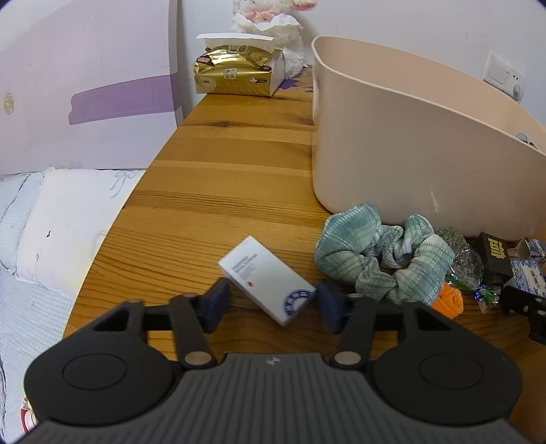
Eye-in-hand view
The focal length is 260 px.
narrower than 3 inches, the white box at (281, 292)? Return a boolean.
true
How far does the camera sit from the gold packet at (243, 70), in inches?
13.5 inches
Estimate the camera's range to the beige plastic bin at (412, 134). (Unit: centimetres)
12.1 centimetres
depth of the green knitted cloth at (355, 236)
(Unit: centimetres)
16.0 centimetres
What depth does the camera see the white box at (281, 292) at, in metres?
0.150 metres
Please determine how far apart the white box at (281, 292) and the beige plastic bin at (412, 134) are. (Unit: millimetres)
120 millimetres
